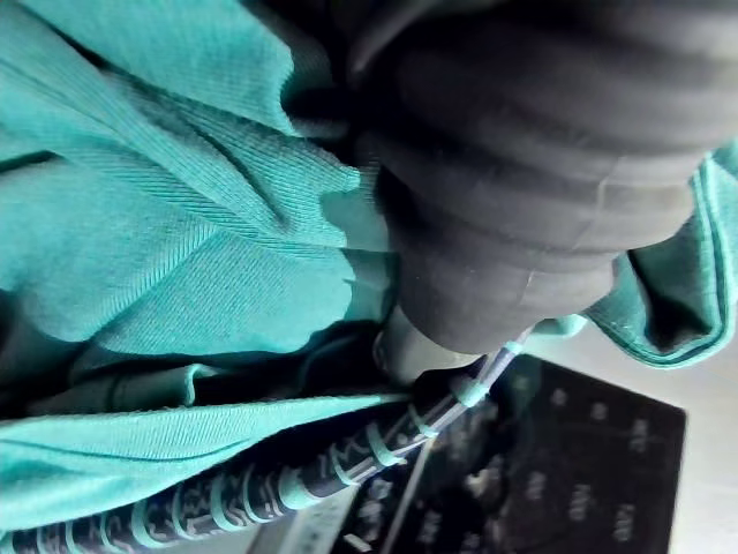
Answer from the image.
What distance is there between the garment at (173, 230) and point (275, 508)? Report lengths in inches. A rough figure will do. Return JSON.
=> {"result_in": 3}
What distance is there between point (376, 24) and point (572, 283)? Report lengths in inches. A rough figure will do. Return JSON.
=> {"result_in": 2}
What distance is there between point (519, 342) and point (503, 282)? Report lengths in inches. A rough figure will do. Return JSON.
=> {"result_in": 1}
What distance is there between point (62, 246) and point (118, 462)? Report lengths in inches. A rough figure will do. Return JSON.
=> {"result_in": 2}
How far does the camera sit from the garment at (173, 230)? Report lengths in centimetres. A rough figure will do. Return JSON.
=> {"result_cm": 7}
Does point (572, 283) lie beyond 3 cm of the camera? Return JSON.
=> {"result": true}
